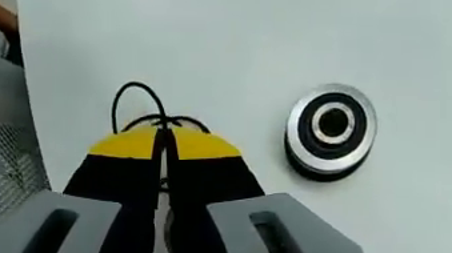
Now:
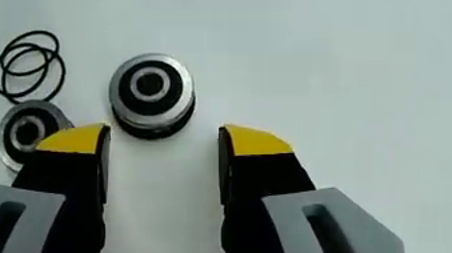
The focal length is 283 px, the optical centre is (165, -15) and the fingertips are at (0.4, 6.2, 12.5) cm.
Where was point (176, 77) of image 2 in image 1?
[359, 111]
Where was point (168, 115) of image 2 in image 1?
[353, 155]
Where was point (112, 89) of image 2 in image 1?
[290, 134]
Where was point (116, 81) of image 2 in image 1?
[294, 124]
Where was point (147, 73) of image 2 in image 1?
[329, 111]
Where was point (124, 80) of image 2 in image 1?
[304, 122]
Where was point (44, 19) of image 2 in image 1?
[131, 72]
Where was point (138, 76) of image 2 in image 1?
[319, 115]
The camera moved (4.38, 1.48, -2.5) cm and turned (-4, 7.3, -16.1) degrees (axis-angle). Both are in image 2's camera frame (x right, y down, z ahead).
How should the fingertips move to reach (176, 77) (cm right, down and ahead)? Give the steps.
Same point in image 1: (359, 111)
Lens distortion: too large to triangulate
Estimated depth ≈ 13.1 cm
Right of the camera ≈ 0.6 cm
Down from the camera ≈ 4.5 cm
From the fingertips = (right, down, depth) − fingertips = (0.6, 4.5, 13.1) − (0.4, 6.2, 12.5) = (0.2, -1.7, 0.6) cm
Is that point where the fingertips would close? maybe
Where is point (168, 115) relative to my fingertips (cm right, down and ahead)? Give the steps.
Same point in image 1: (353, 155)
Lens distortion: too large to triangulate
Estimated depth ≈ 11.8 cm
Right of the camera ≈ 0.2 cm
Down from the camera ≈ 5.9 cm
From the fingertips = (right, down, depth) − fingertips = (0.2, 5.9, 11.8) − (0.4, 6.2, 12.5) = (-0.2, -0.3, -0.7) cm
Is that point where the fingertips would close? yes
